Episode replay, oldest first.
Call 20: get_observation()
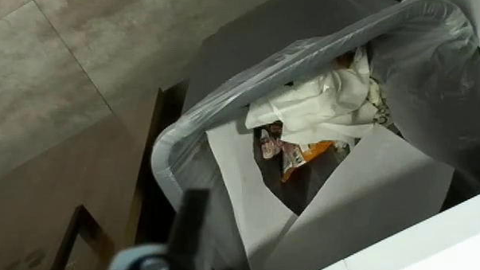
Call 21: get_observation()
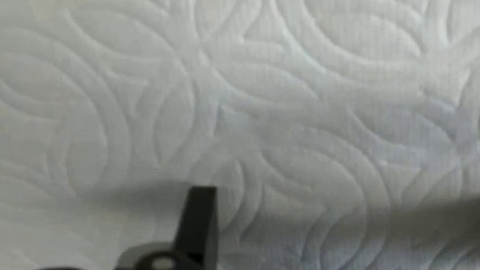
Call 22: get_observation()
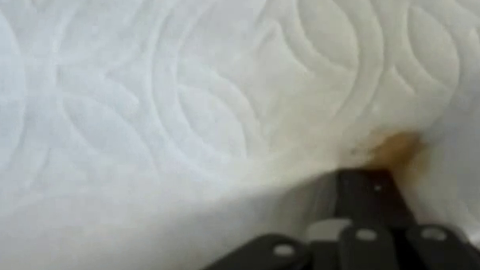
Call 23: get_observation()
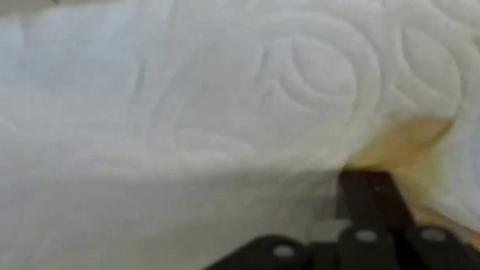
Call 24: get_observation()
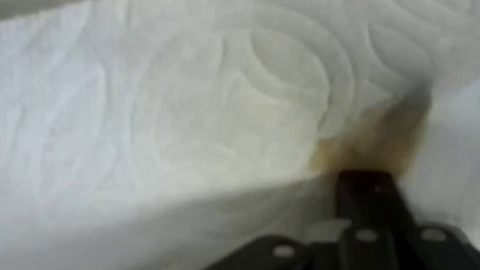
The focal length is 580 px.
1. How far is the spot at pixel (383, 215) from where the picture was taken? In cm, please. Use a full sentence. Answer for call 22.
The distance from the camera to the spot at pixel (383, 215) is 13.8 centimetres.
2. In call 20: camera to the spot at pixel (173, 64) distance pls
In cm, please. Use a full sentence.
From the lens, the spot at pixel (173, 64) is about 117.4 centimetres away.
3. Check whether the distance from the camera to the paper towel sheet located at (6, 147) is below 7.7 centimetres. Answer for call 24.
No.
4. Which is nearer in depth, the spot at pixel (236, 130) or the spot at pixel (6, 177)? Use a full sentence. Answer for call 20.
In the comparison between the spot at pixel (236, 130) and the spot at pixel (6, 177), the closer to the camera is the spot at pixel (236, 130).
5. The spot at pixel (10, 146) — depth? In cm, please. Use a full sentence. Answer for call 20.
The spot at pixel (10, 146) lies at roughly 123.1 centimetres from the camera.
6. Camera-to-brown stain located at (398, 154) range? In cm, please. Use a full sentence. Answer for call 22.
In camera coordinates, the brown stain located at (398, 154) has a depth of 15.7 centimetres.
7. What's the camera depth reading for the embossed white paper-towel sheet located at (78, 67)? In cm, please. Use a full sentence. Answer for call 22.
The camera sees the embossed white paper-towel sheet located at (78, 67) at a depth of 13.6 centimetres.
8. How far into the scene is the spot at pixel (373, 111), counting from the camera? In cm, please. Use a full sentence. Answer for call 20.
The distance from the camera to the spot at pixel (373, 111) is 83.4 centimetres.
